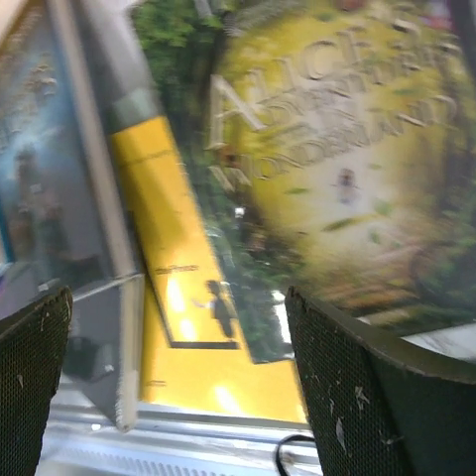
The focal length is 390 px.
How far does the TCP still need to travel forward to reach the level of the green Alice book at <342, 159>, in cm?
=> It's 7.3cm.
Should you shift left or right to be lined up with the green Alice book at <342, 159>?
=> Right, no doubt.
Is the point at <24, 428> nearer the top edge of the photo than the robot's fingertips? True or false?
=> False.
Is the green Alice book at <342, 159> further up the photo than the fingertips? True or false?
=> True.
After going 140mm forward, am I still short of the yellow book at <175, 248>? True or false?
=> false
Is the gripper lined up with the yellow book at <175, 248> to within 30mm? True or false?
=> false
